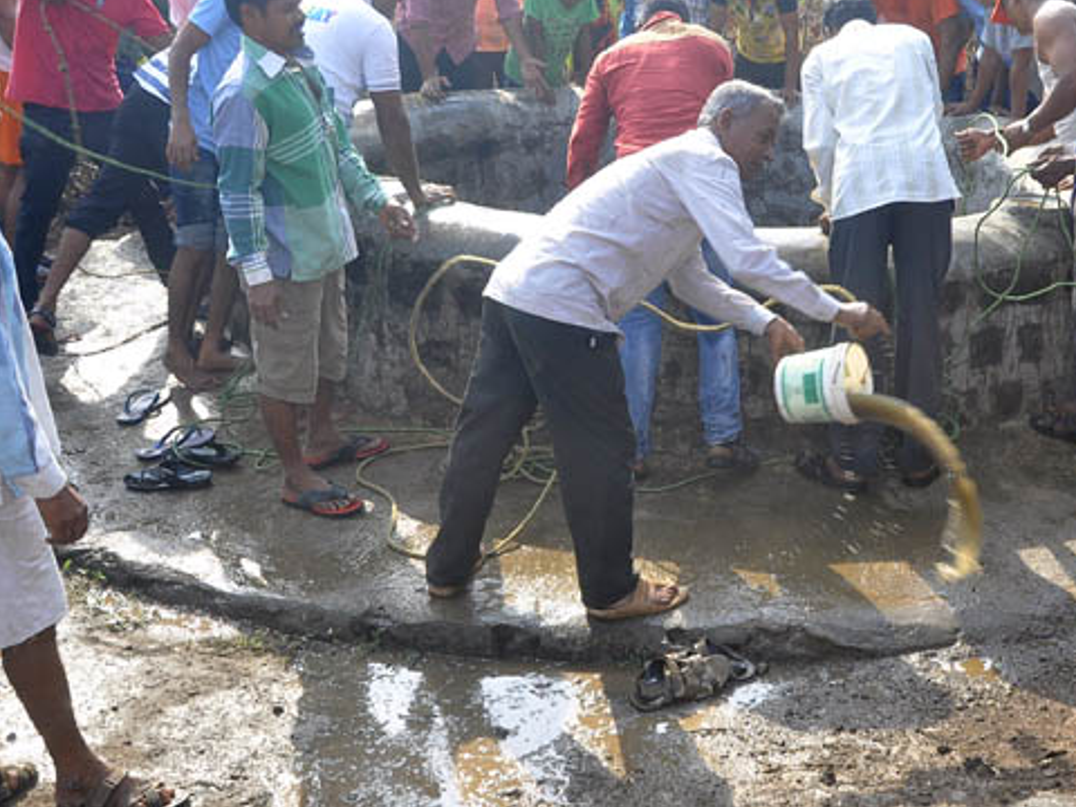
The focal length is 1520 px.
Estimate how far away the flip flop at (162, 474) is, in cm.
548.0
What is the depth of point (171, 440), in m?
5.72
